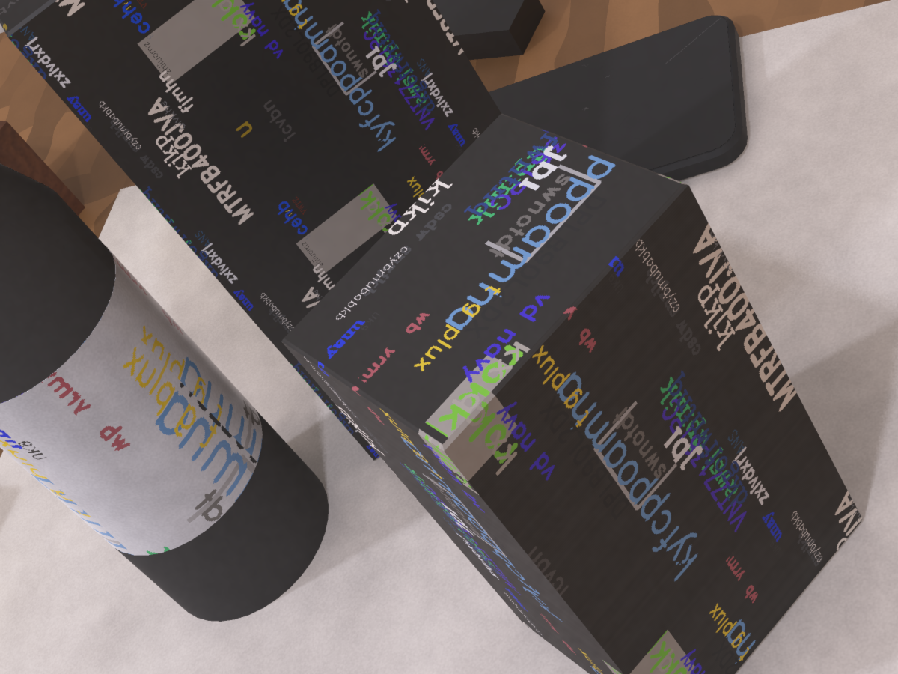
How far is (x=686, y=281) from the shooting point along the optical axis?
0.324 meters

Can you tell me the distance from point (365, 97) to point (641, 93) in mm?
145

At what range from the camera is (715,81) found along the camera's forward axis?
52.3 cm

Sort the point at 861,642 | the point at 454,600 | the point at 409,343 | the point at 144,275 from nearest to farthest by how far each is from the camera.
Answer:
the point at 409,343
the point at 861,642
the point at 454,600
the point at 144,275

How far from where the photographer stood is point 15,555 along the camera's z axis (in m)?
0.552

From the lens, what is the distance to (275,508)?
0.466 m

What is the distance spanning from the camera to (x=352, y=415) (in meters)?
0.353

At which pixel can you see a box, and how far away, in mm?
(585,405), 319 mm

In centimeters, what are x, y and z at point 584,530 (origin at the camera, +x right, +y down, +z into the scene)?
(2.9, 4.2, 33.2)

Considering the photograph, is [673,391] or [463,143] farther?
[463,143]

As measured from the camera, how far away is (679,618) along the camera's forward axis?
36.4cm

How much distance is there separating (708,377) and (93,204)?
0.411 metres

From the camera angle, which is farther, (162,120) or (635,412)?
(162,120)

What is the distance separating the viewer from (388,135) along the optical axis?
43.6 centimetres

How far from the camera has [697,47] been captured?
539mm

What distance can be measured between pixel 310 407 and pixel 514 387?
0.760ft

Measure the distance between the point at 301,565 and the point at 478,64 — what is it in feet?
0.759

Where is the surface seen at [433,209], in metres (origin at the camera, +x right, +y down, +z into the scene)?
(-0.003, -0.029, 0.347)
